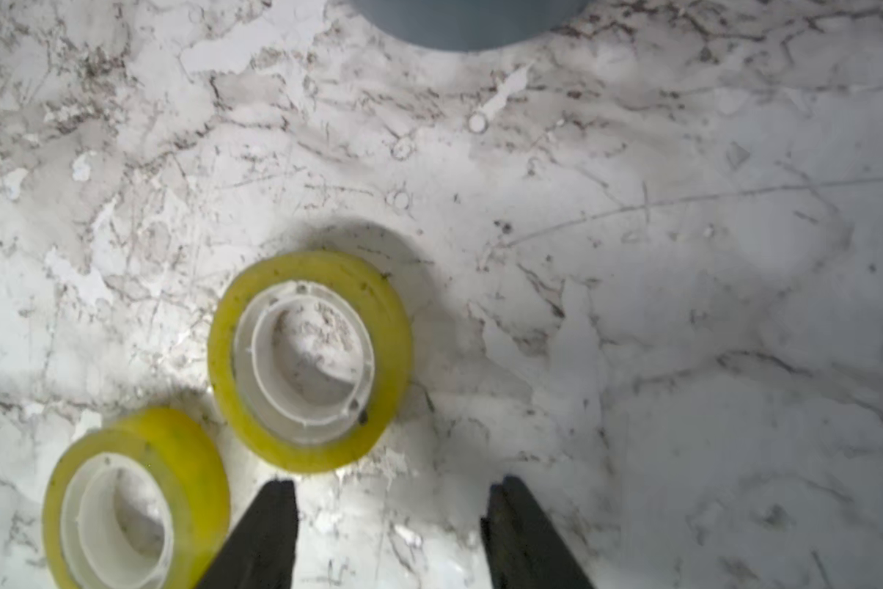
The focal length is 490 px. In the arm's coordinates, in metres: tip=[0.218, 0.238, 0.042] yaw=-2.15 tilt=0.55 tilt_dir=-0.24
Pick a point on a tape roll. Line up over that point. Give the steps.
Tape roll: at (309, 423)
Spot straight below the gripper: (422, 452)
Offset right in the picture ≈ -0.027 m
Offset up in the picture ≈ 0.009 m
Picture right, in the arm's axes = (cos(yaw), sin(yaw)) = (cos(-2.15), sin(-2.15)) = (-0.547, -0.837)
Picture up, in the arm's axes = (-sin(yaw), cos(yaw)) = (0.837, -0.547)
Move = offset right × picture right + offset up × picture up = -0.027 × (-0.547, -0.837) + 0.009 × (0.837, -0.547) = (0.022, 0.018) m
Goal = tip + move = (0.218, 0.238) + (0.022, 0.018) = (0.240, 0.256) m
Distance to move = √(0.022² + 0.018²) = 0.028 m
Lined up already (within 0.02 m)? 0.028 ≥ 0.02, so no
